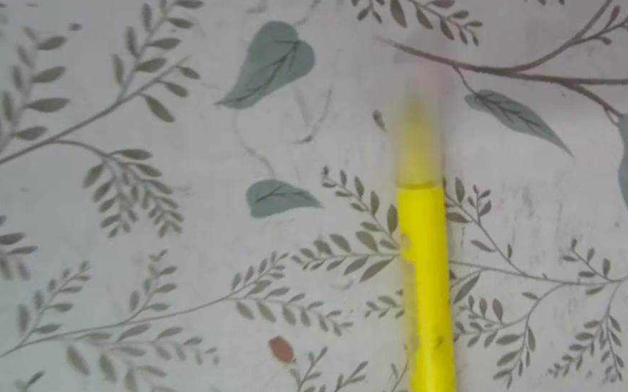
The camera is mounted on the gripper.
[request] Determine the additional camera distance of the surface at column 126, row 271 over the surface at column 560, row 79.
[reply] 2.5 centimetres
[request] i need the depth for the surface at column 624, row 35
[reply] 14.0 centimetres
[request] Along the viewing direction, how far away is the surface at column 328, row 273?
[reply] 16.4 centimetres
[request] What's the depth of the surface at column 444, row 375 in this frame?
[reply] 15.2 centimetres
